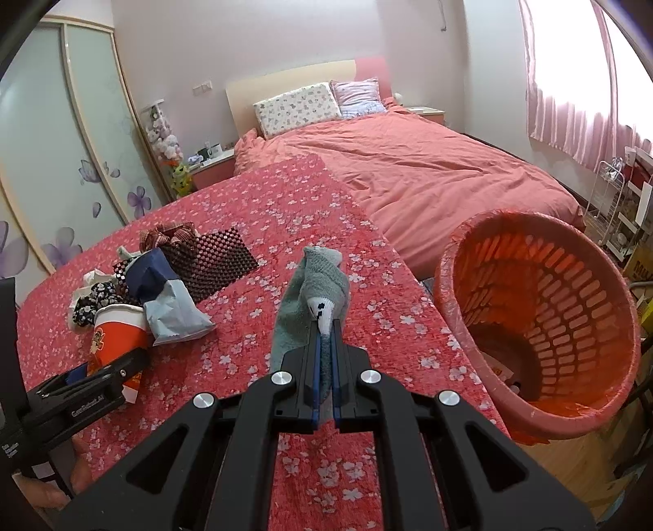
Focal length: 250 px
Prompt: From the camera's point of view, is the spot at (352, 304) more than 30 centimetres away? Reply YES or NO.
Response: NO

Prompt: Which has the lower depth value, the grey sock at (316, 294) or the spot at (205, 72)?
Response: the grey sock at (316, 294)

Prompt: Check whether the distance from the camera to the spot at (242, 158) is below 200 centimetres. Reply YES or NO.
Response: YES

